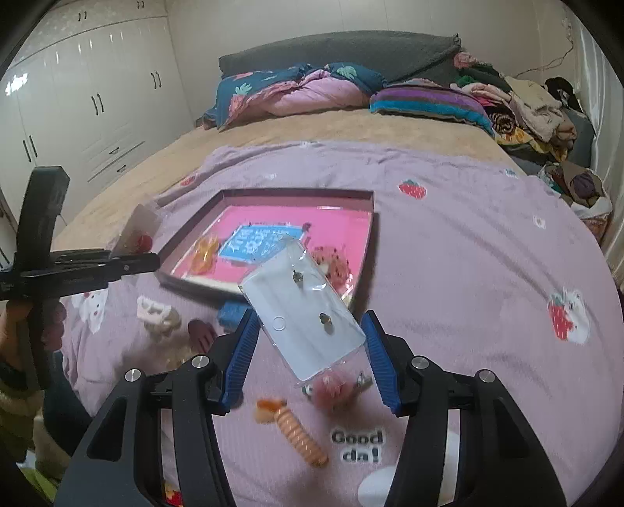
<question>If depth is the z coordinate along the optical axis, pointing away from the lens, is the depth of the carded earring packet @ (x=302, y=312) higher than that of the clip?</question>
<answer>No</answer>
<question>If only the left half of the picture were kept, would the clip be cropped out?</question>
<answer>No</answer>
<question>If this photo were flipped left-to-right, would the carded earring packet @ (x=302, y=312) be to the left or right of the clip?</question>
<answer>Left</answer>
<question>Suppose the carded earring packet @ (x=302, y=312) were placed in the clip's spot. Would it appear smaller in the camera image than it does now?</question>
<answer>Yes</answer>
